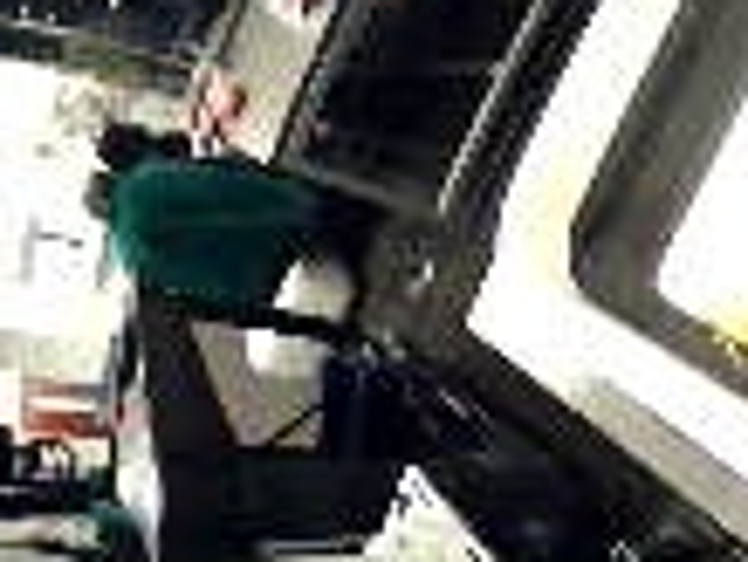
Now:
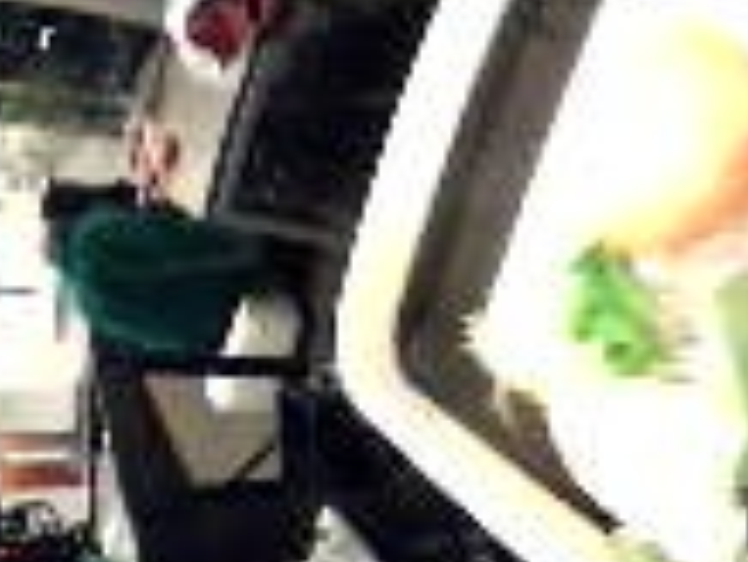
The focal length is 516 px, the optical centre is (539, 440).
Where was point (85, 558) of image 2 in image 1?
[100, 506]
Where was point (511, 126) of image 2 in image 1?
[735, 20]
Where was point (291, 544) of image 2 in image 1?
[342, 518]
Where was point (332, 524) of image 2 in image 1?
[421, 492]
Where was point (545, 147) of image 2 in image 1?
out of view
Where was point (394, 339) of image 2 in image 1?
[568, 246]
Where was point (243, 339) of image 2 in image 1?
[295, 296]
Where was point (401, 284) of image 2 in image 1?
[589, 176]
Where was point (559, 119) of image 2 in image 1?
out of view
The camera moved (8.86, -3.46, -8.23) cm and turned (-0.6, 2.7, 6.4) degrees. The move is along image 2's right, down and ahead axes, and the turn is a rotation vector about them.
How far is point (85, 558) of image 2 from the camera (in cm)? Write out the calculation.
In image 1: (100, 506)
Lens distortion: too large to triangulate
Estimated depth: about 78.4 cm
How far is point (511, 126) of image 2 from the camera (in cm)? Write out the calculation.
In image 1: (735, 20)
Lens distortion: too large to triangulate
Estimated depth: about 31.1 cm
